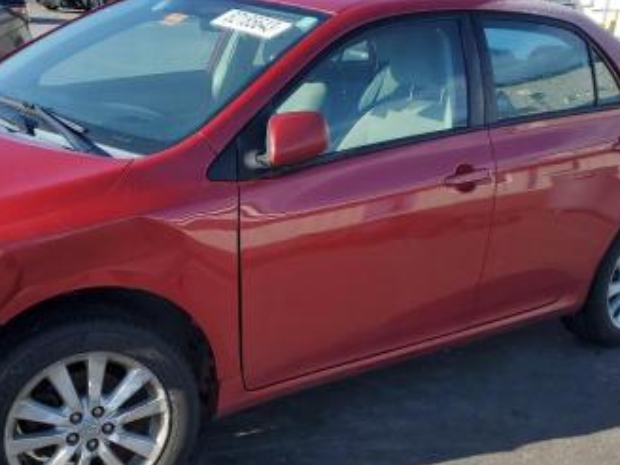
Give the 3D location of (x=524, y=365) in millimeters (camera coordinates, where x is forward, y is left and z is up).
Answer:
(4733, -1052, -659)

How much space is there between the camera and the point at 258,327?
325 centimetres

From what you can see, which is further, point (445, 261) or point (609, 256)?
point (609, 256)

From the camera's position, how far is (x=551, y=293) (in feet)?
14.5

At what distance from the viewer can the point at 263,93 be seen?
3275 mm

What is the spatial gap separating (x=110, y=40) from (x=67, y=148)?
46.7 inches

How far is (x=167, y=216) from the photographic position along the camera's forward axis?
296 centimetres

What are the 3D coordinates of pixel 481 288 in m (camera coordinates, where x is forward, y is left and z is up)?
(4.00, -0.71, -0.23)

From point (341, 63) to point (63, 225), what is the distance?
4.23ft

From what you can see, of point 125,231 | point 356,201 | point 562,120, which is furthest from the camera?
point 562,120

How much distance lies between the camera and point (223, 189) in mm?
3091

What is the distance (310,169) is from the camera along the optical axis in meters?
3.29

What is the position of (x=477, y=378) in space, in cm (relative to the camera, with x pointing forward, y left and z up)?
(452, -79, -69)

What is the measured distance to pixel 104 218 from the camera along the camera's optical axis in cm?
285

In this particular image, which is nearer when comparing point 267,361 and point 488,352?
point 267,361

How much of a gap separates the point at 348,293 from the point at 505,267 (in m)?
0.91

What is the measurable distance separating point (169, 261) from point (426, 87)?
140 centimetres

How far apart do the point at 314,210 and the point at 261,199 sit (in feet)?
0.72

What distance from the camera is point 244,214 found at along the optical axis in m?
3.12

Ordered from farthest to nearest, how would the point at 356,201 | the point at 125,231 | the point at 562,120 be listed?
the point at 562,120 > the point at 356,201 > the point at 125,231

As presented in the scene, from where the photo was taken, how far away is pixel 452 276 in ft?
12.6

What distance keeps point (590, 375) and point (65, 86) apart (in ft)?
9.33

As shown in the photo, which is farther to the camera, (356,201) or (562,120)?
(562,120)
